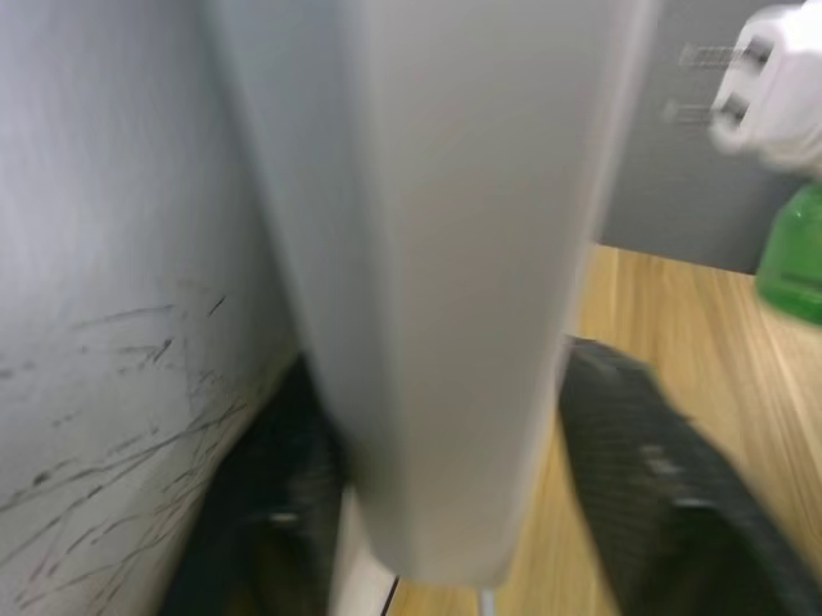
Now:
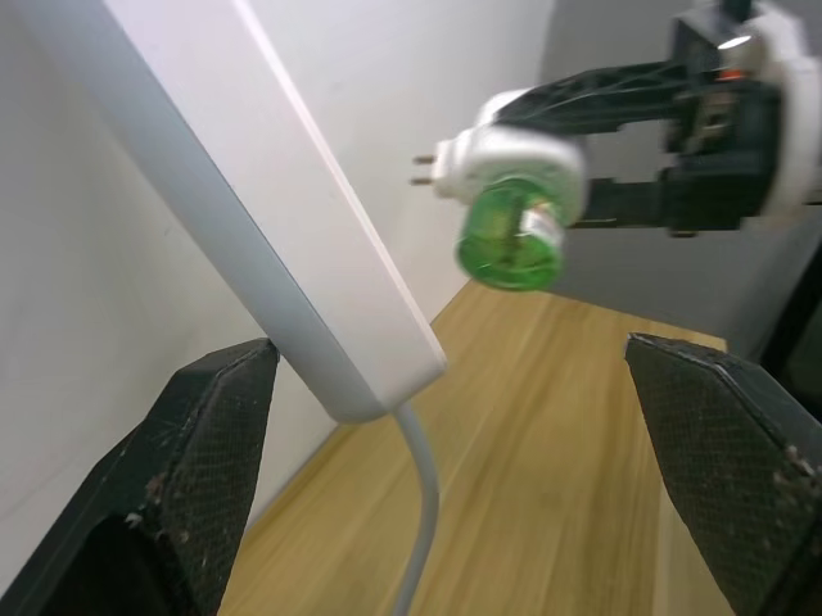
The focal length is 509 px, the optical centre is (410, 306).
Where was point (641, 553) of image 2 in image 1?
out of view
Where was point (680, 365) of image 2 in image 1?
on the gripper
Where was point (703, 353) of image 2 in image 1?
on the gripper
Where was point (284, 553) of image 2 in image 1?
hidden
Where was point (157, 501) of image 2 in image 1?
on the gripper
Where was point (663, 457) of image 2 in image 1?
on the gripper
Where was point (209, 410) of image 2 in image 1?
on the gripper
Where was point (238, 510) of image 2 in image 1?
on the gripper
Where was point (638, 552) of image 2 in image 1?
out of view
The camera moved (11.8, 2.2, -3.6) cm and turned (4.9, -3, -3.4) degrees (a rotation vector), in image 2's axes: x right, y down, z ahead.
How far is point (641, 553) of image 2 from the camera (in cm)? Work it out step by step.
Match in image 1: out of view, so can't triangulate
Estimated depth: about 31.1 cm
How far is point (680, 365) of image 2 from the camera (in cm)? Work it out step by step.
Match in image 1: it moves with the camera, so can't triangulate
Estimated depth: about 8.3 cm
